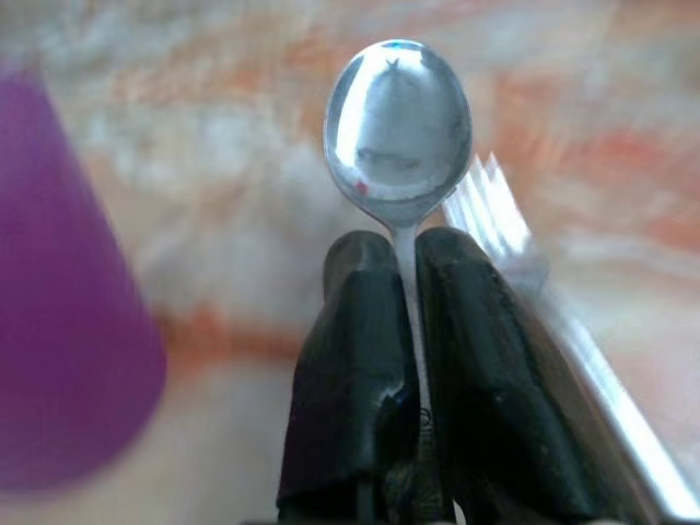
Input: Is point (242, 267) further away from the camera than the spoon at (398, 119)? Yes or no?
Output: Yes.
